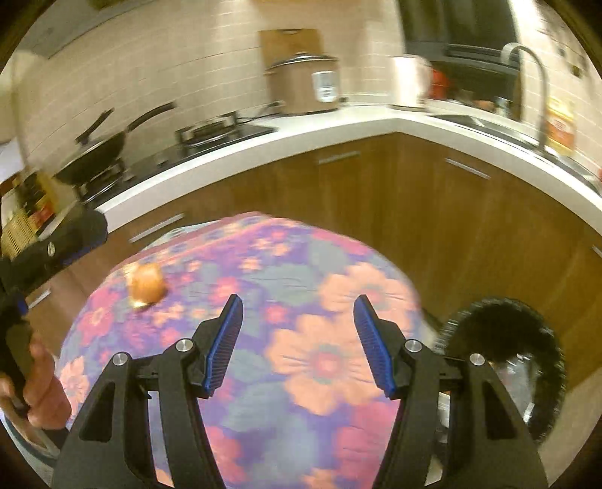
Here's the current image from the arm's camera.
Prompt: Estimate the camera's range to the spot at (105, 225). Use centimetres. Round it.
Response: 10 centimetres, roughly.

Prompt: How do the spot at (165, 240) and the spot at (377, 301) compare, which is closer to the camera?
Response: That's the spot at (377, 301).

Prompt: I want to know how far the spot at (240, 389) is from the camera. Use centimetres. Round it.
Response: Roughly 20 centimetres from the viewpoint.

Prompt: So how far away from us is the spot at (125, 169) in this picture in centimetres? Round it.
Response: 58 centimetres, roughly.

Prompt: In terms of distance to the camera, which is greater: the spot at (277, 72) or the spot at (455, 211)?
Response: That's the spot at (277, 72).

